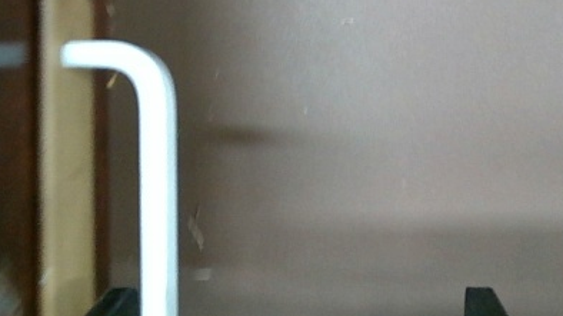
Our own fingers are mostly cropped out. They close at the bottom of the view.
<question>gripper axis vs the white handle: inside 1 inch?
(A) No
(B) Yes</question>
<answer>(A) No</answer>
<question>Find the depth of the white handle.
(A) 17.1 inches
(B) 6.6 inches
(C) 27.4 inches
(D) 10.6 inches</question>
<answer>(B) 6.6 inches</answer>
